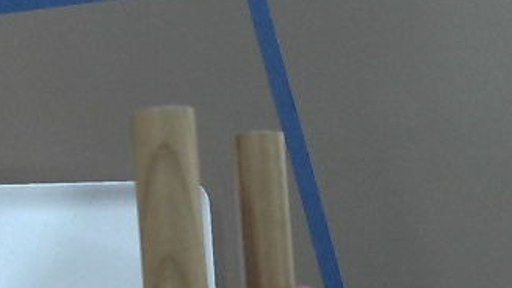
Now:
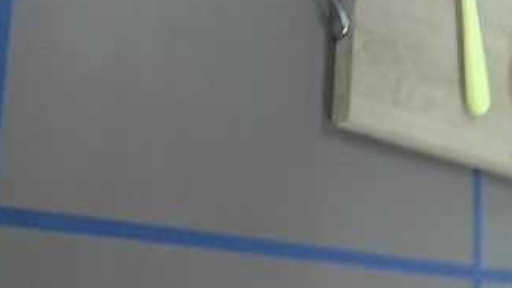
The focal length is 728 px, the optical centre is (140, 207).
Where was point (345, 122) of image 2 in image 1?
out of view
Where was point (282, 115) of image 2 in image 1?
out of view
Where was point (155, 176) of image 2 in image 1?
out of view
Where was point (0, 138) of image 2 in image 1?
out of view
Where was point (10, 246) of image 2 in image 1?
out of view
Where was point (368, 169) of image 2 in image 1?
out of view
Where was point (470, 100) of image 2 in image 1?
out of view
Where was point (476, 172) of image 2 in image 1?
out of view
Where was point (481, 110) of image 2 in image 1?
out of view
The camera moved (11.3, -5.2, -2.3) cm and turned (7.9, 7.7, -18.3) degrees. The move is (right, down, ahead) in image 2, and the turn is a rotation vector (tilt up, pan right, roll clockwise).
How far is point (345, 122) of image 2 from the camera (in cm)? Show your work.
Match in image 1: out of view, so can't triangulate
Depth by eye ≈ 49.6 cm
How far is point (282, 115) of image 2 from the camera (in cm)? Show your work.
Match in image 1: out of view, so can't triangulate
Depth by eye ≈ 48.3 cm
